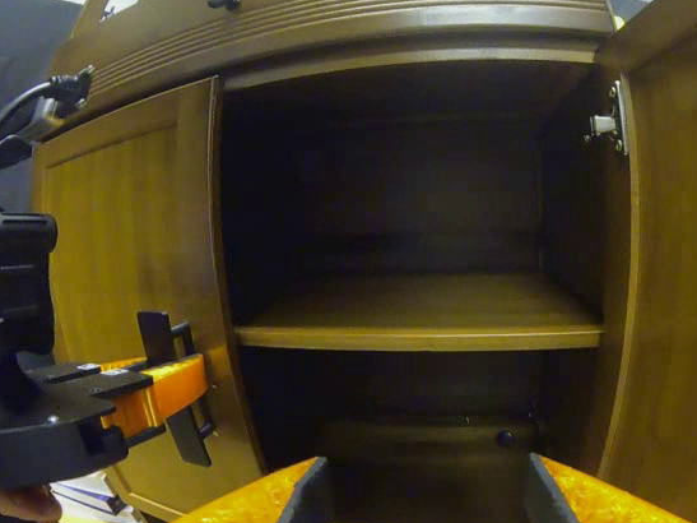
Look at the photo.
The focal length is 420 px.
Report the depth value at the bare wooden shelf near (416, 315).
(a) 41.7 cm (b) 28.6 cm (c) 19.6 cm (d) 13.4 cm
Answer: b
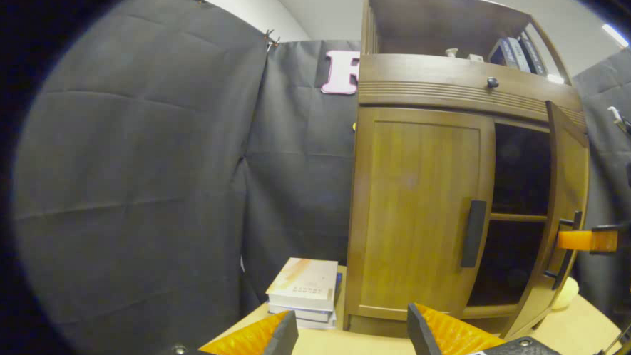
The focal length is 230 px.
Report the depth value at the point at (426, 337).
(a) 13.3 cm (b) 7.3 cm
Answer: b
